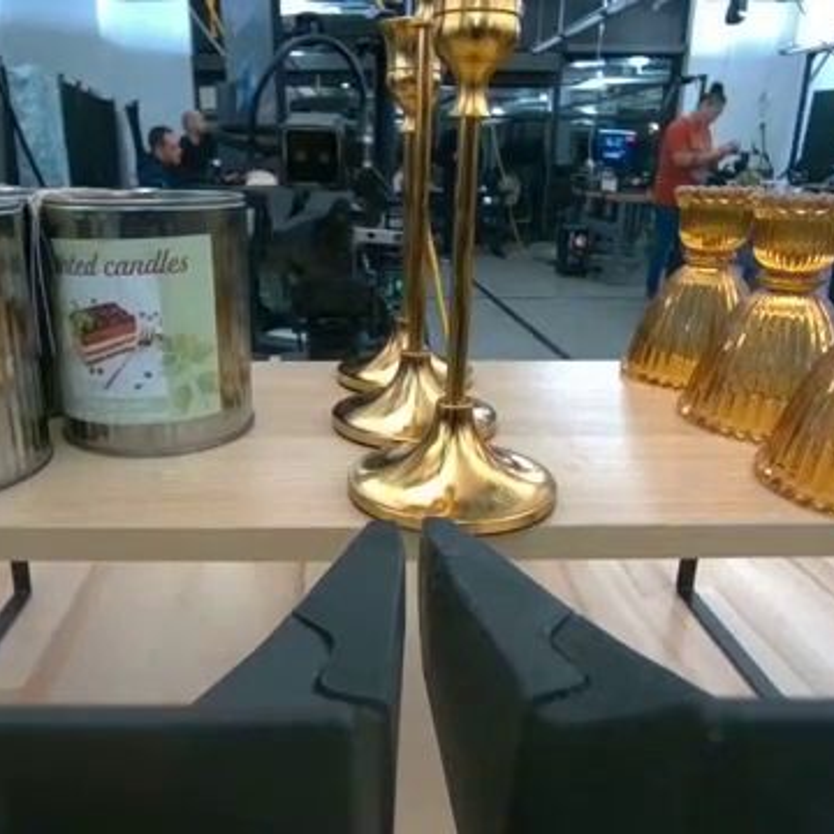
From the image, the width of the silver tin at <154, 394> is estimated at 71 millimeters.
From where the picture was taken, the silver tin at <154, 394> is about 274 millimeters away.
